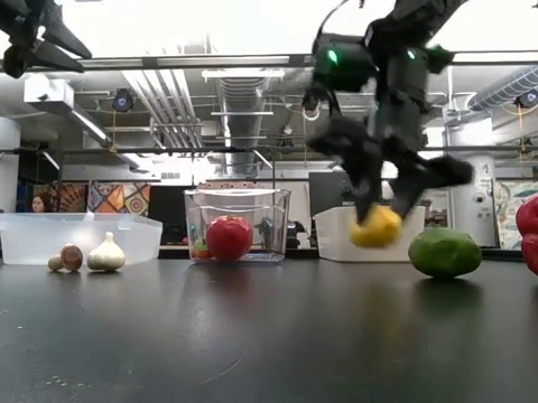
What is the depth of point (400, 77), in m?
0.400
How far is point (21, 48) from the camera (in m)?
0.544
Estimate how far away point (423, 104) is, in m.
0.396
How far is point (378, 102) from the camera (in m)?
0.410
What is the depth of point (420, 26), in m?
0.404
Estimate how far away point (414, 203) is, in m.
0.394
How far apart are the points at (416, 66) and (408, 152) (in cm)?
9.5
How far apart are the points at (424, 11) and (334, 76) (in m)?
0.111
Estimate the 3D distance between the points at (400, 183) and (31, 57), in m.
0.540
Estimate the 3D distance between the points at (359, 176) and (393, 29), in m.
0.164
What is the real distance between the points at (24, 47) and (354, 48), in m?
0.468
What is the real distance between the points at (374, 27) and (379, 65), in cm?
4.5
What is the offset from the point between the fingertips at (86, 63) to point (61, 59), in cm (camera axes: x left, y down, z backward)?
3.7, -0.2, 0.8
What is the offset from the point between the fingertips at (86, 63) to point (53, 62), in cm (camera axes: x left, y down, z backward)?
4.5, 0.5, 1.8
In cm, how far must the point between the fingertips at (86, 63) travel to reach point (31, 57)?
7.7
